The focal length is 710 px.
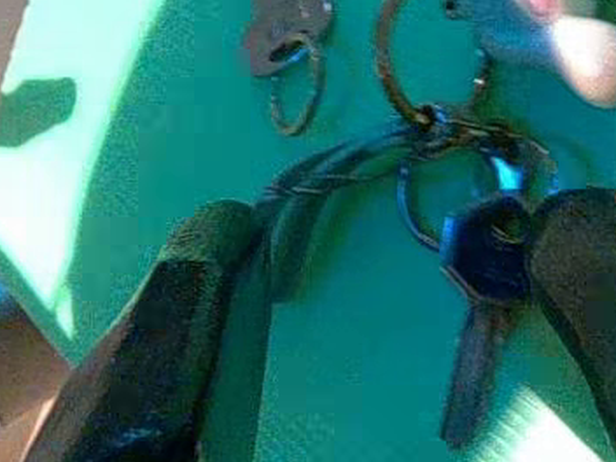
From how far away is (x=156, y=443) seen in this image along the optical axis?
6.3cm

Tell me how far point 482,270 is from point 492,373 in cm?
1.6

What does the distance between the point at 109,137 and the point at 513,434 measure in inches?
6.01

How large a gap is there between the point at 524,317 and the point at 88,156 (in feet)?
0.512

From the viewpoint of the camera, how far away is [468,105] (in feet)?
0.389

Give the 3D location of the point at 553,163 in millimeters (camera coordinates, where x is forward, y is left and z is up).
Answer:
(108, -38, 11)

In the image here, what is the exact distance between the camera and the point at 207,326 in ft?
0.236

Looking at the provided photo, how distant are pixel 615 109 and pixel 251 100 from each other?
0.088 meters

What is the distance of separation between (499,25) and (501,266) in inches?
1.45

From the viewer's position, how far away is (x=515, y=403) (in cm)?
10.9

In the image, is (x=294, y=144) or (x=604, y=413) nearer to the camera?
(x=604, y=413)

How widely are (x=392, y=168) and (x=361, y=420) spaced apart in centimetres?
4.5

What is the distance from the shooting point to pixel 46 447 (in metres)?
0.065

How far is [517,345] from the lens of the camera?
0.110 m

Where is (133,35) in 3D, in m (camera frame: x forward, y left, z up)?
(0.208, 0.051, 0.057)

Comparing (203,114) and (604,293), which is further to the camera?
(203,114)

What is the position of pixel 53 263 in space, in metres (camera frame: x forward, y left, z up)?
(0.236, 0.081, -0.010)

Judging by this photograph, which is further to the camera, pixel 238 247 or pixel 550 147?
pixel 550 147

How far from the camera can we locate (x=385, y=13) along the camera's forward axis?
0.377ft

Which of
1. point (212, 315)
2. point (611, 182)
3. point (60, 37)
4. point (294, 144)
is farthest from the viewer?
point (60, 37)

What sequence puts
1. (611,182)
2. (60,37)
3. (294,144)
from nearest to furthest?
(611,182), (294,144), (60,37)

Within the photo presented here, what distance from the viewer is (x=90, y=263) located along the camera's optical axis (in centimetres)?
22.1

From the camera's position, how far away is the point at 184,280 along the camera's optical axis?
7.8cm
